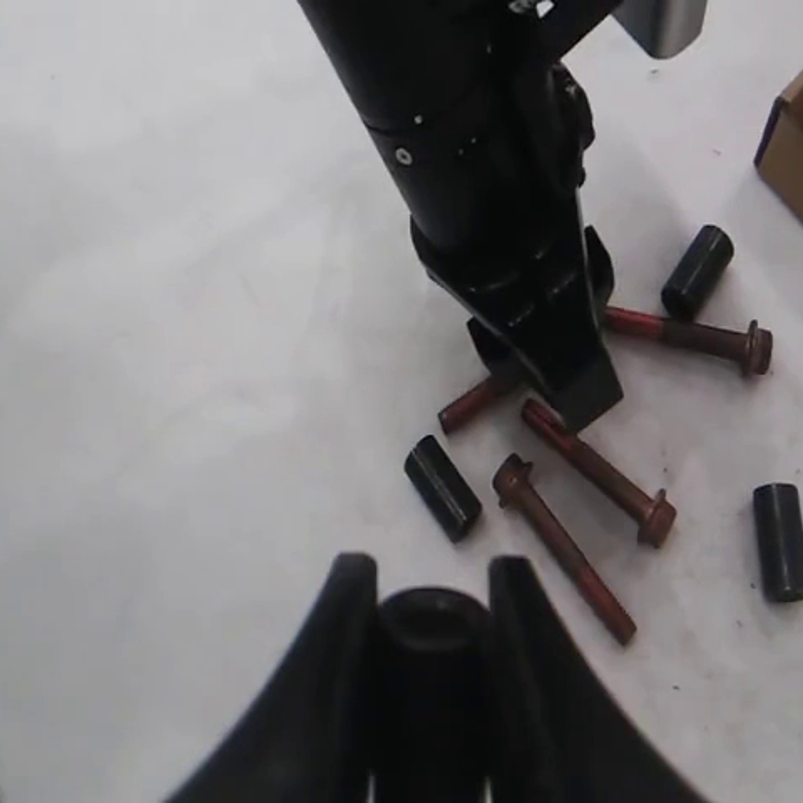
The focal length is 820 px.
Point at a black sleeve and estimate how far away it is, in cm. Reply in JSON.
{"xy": [429, 671], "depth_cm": 9.7}
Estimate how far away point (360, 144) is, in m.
0.375
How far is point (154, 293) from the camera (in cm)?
36.5
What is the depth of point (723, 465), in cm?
30.6
